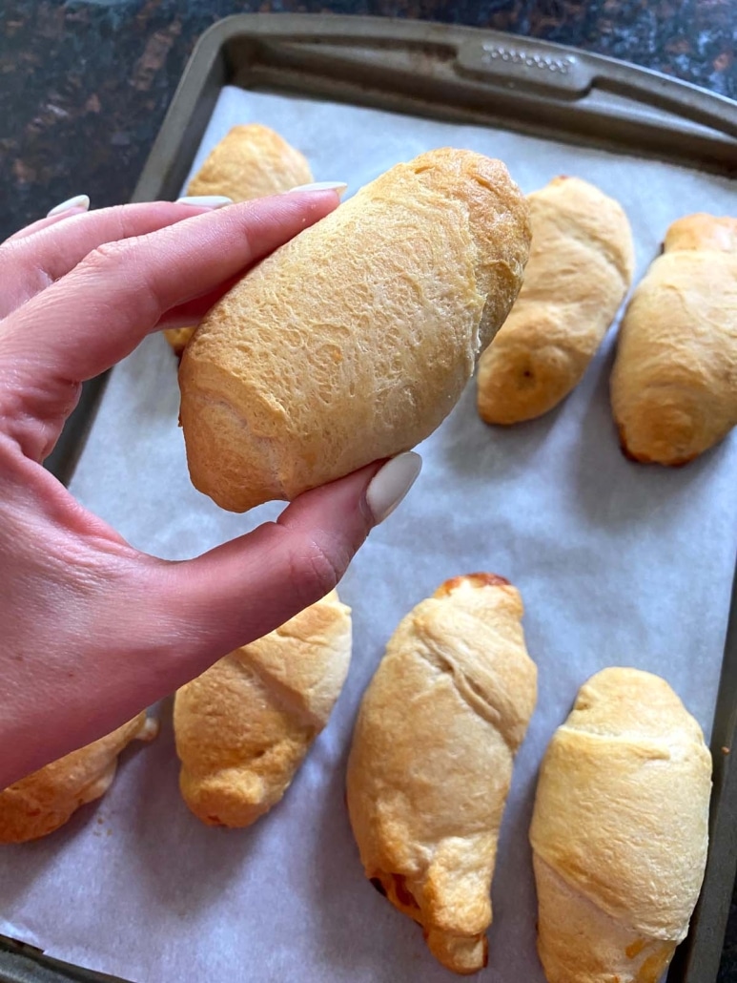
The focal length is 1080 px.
distance point (19, 462) to the golden brown crescent roll at (442, 759): 16.0 cm.
nearer item, point (374, 630) vs point (19, 462): Point (19, 462).
the golden brown crescent roll at (442, 759) depth value: 32.5 cm.
range to point (106, 126): 44.6 cm.
point (691, 147) depth estimate: 41.0 cm.
